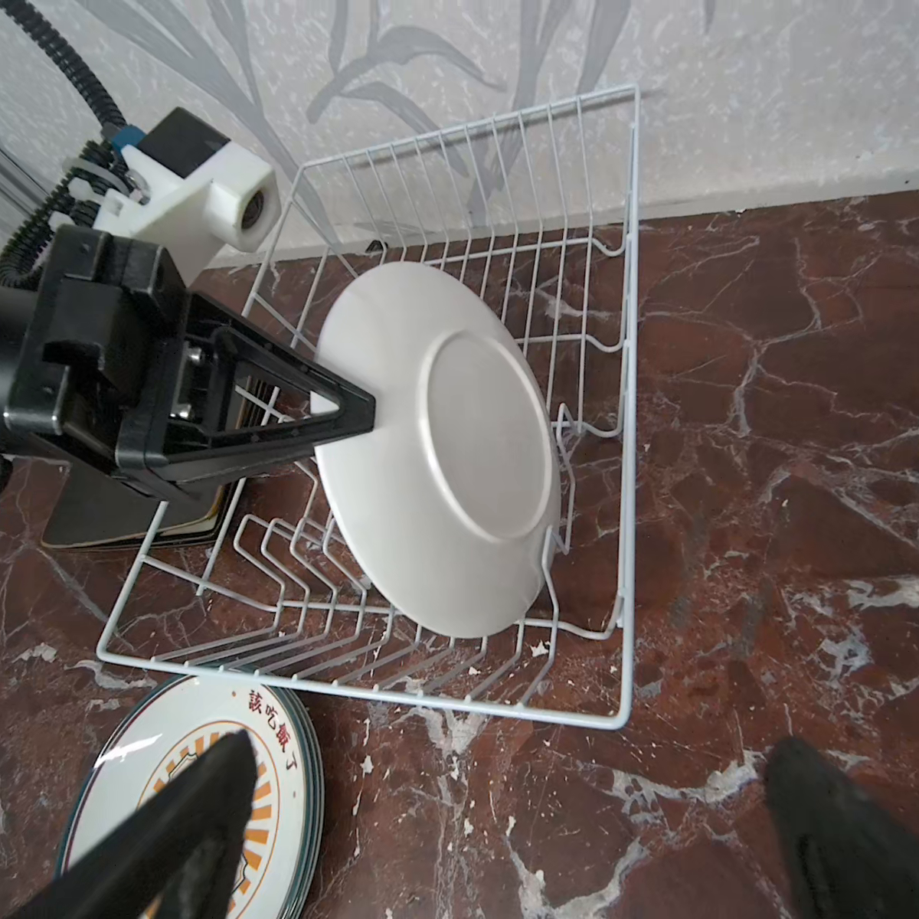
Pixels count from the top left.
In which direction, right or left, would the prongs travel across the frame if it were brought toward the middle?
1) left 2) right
2
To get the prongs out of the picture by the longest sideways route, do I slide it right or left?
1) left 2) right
2
